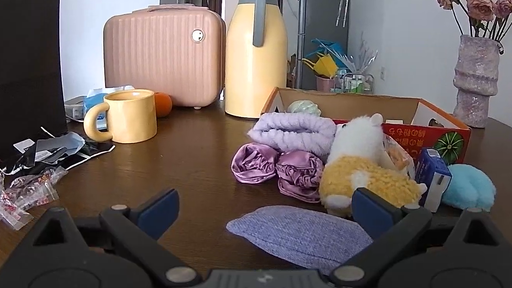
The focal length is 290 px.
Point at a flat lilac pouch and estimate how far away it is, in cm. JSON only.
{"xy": [299, 238], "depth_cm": 20.1}
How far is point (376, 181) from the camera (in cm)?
25.2
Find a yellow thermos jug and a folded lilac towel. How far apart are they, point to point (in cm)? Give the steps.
Yellow thermos jug: pixel (255, 51), depth ≈ 58.4 cm
Folded lilac towel: pixel (293, 130), depth ≈ 34.5 cm
Difference across the image ≈ 16.3 cm
Depth difference = 58.4 - 34.5 = 23.9 cm
Total distance = √(difference across the image² + depth difference²) = √(16.3² + 23.9²) = 28.9 cm
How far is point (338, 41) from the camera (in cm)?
311.6
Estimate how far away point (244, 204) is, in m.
0.31
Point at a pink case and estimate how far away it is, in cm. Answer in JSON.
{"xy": [163, 55], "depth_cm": 63.2}
